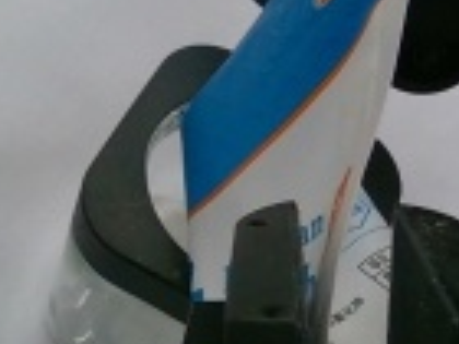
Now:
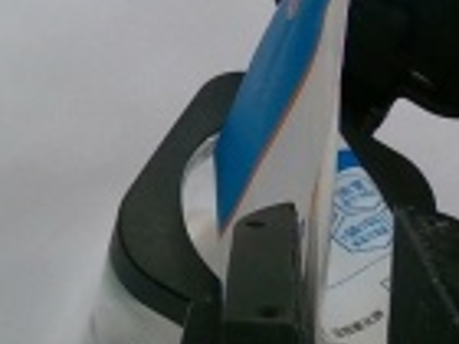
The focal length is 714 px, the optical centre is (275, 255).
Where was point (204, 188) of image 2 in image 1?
[170, 163]
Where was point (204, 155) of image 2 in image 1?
[169, 129]
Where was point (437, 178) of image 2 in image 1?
[402, 160]
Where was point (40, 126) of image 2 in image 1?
out of view
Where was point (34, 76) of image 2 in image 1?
out of view
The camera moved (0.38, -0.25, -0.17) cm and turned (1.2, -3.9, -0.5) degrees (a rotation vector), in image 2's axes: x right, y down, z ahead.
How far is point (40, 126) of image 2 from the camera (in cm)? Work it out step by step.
Match in image 1: out of view, so can't triangulate
Depth by eye ≈ 26.4 cm
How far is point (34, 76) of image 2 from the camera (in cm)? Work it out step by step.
Match in image 1: out of view, so can't triangulate
Depth by eye ≈ 27.3 cm
